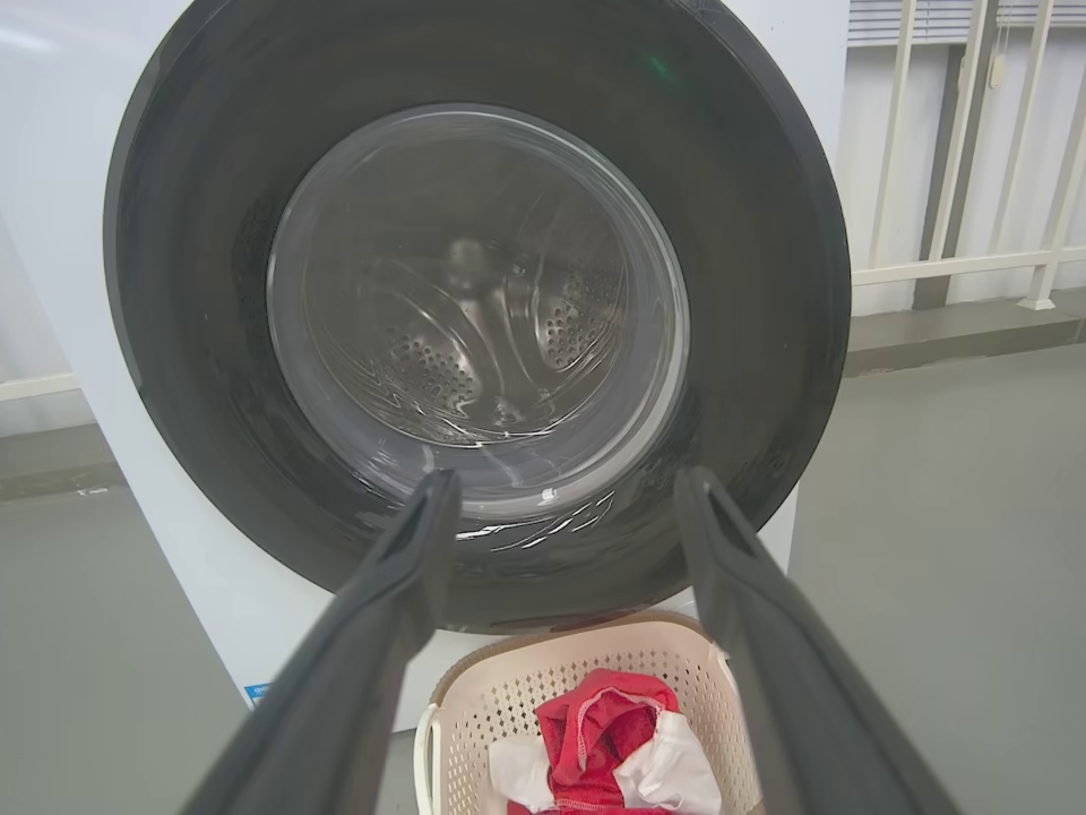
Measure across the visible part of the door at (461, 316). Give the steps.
Actual size ≈ 49.1 cm
Edges: (112, 316), (849, 316)
Size in pixels = 849 - 112 = 737 px
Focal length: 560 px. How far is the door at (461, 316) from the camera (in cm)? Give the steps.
Depth = focal length × actual size / size in pixels = 560 × 49.1 / 737 = 37.3 cm
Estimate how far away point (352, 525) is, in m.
0.468
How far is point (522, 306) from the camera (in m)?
0.480
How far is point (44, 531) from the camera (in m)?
1.155
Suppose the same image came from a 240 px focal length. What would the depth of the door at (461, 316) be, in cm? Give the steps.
Depth = focal length × actual size / size in pixels = 240 × 49.1 / 737 = 16.0 cm
